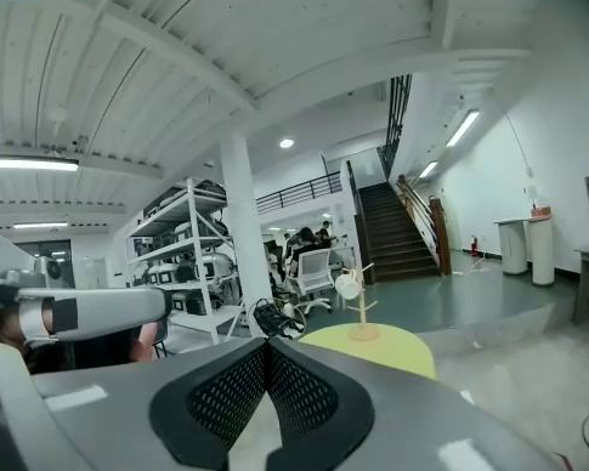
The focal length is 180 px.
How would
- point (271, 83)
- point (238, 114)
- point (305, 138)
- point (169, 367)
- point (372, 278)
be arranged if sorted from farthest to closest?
point (305, 138)
point (372, 278)
point (238, 114)
point (271, 83)
point (169, 367)

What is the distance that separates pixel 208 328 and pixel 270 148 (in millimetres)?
6368

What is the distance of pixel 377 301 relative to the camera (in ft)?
7.697

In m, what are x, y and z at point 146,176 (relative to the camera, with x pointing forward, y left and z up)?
(2.241, 2.260, 0.968)

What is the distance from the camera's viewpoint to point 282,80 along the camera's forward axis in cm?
161.0

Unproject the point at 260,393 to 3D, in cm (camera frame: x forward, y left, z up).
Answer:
(8.6, 1.8, -9.6)

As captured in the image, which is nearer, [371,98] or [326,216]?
[371,98]

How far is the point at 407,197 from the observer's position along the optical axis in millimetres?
4389

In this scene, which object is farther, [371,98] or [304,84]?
[371,98]

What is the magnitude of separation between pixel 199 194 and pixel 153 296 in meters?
1.843

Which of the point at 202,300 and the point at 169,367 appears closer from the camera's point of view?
the point at 169,367

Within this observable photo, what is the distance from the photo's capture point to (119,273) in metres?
3.811

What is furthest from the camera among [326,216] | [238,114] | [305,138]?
[326,216]

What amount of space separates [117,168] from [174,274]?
182.8cm

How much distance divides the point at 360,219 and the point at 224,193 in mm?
2438

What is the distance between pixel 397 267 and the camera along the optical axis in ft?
10.663

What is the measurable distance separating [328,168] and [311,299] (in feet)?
18.039

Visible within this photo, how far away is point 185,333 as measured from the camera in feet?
7.229

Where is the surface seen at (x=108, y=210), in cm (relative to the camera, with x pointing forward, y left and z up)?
(293.4, 420.4, 66.7)

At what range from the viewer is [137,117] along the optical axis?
138.5 centimetres

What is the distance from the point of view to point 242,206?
6.113 feet

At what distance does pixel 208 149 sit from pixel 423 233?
14.163 feet

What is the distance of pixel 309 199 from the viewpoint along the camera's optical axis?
6.945 metres
